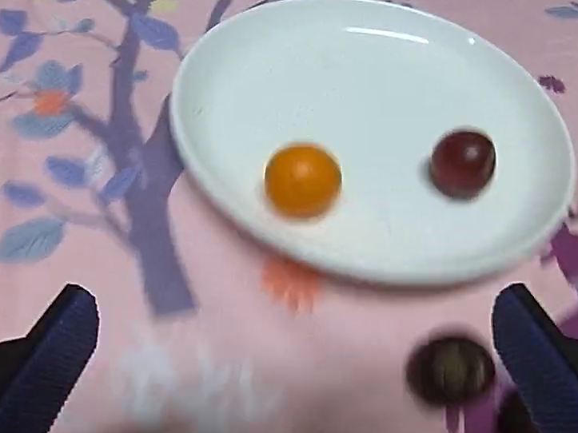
(1) Suppose a half-photo thumbnail must exclude the dark red fruit at (463, 163). Which half, right or left, should it show?
Solution: left
(2) To separate the orange fruit at (303, 181) from the dark red fruit at (463, 163) by inserting the gripper between them, on which side of the orange fruit at (303, 181) does it enter in the image, left or right?
Solution: right
